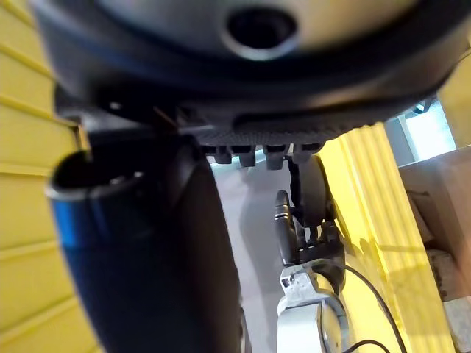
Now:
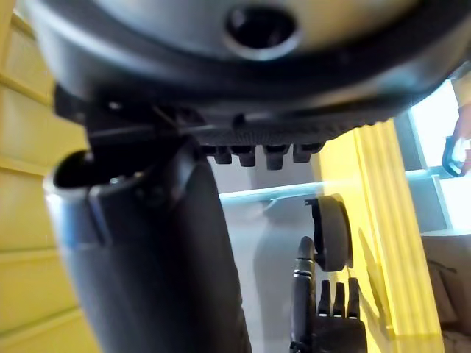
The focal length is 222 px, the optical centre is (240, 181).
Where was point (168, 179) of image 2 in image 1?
on the gripper
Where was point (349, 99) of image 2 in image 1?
on the gripper
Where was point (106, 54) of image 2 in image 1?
moved
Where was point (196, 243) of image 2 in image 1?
on the gripper
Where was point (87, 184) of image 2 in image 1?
on the gripper
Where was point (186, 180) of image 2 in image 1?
on the gripper
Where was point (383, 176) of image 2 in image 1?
hidden
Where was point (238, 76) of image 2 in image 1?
on the gripper
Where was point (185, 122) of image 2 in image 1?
on the gripper
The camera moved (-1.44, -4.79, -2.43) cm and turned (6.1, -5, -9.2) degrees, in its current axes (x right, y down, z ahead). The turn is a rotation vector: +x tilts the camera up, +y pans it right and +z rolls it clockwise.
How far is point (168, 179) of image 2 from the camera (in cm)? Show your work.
In image 1: it moves with the camera, so can't triangulate
Depth ≈ 5.2 cm
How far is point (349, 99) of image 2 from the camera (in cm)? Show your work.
In image 1: it moves with the camera, so can't triangulate
Depth ≈ 5.4 cm
